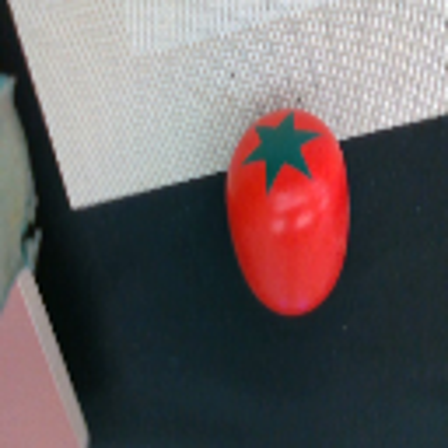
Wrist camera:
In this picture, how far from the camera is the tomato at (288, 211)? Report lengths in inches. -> About 6.4 inches.
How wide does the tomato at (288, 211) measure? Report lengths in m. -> About 0.047 metres.
